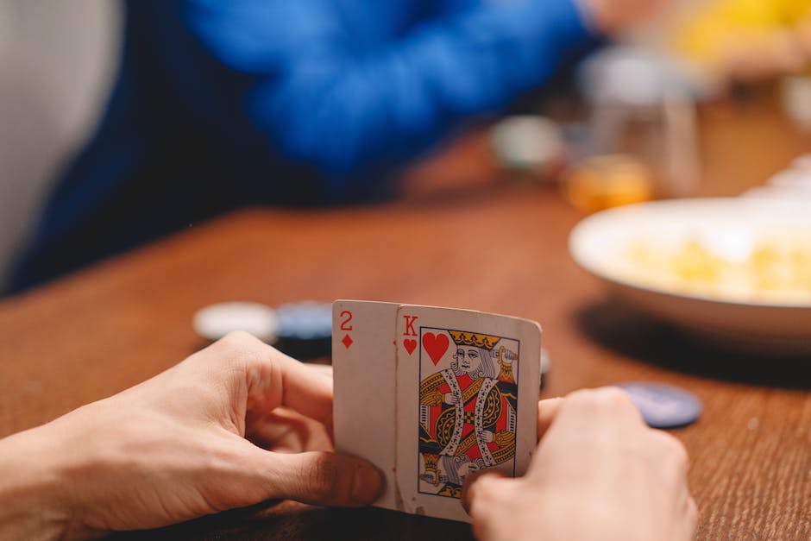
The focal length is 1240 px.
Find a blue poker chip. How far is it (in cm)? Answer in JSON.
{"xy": [663, 404], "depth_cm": 54.4}
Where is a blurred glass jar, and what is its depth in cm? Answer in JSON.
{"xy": [644, 117], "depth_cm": 98.7}
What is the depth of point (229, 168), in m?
1.064
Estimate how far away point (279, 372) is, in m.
0.480
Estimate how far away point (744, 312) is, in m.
0.561
